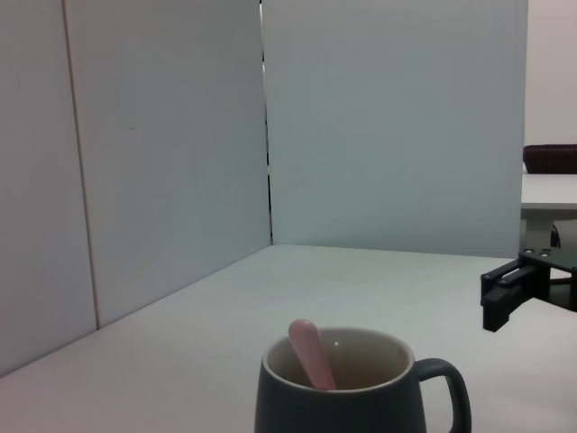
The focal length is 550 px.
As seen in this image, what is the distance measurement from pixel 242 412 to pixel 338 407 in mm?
182

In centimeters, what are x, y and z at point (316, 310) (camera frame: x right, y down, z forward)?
(3.8, 10.1, 60.2)

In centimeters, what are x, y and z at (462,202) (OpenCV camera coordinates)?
(26.4, -2.4, 80.9)

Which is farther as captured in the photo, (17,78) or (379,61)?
(379,61)

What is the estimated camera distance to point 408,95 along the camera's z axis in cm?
79.5

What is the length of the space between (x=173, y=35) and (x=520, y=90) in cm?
46.3

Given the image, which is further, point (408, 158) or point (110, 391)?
point (408, 158)

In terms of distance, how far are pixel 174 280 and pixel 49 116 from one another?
0.26 m

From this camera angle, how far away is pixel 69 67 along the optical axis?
20.72 inches

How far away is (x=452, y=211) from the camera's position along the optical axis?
81.6cm

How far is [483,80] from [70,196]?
557mm

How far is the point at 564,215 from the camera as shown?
1644 mm

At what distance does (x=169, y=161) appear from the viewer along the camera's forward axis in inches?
26.14

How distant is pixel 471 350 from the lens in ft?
1.60

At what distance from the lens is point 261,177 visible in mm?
871

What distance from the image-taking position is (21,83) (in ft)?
1.60

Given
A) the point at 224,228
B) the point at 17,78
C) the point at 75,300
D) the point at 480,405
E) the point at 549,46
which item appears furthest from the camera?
the point at 549,46
